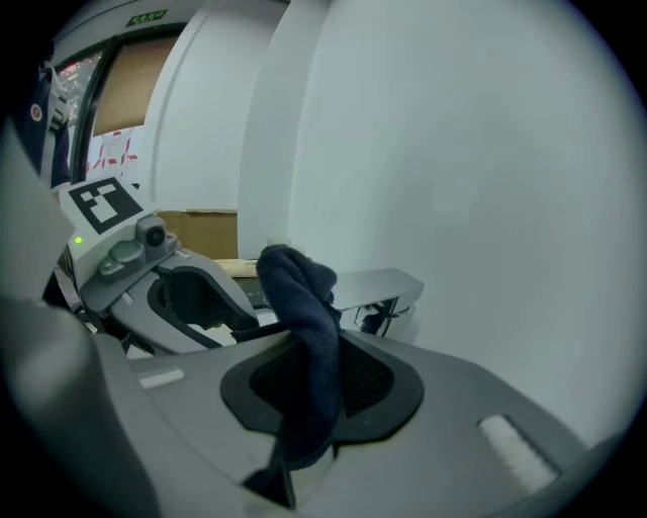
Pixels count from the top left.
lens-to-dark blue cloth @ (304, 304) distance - 98 mm
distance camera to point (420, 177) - 153 mm
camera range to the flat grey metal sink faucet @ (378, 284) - 110 mm
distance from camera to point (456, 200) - 121 mm
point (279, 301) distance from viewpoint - 99 mm
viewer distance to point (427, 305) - 153 mm
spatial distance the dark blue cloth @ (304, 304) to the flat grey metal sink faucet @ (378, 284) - 56 mm
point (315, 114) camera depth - 358 mm
